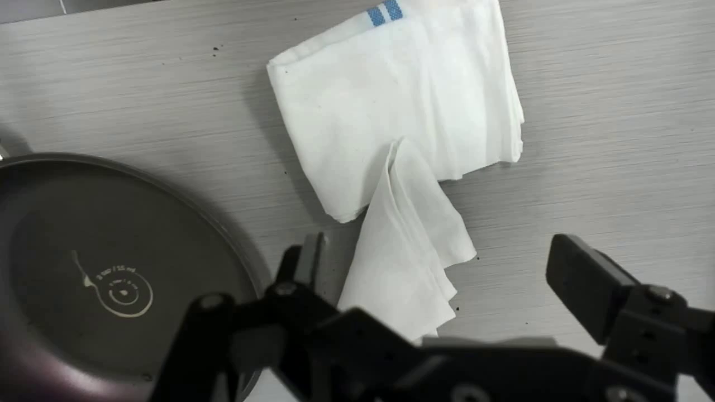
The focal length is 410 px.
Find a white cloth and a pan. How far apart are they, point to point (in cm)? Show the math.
White cloth: pixel (400, 74), depth ≈ 32.9 cm
Pan: pixel (115, 250), depth ≈ 40.3 cm
Offset in the image plane ≈ 31.2 cm
Depth offset = 40.3 − 32.9 = 7.4 cm
Total distance = √(offset in the image plane² + depth offset²) = √(31.2² + 7.4²) = 32.1 cm
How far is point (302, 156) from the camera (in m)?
0.35
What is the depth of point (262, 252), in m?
0.41
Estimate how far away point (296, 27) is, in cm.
33.7
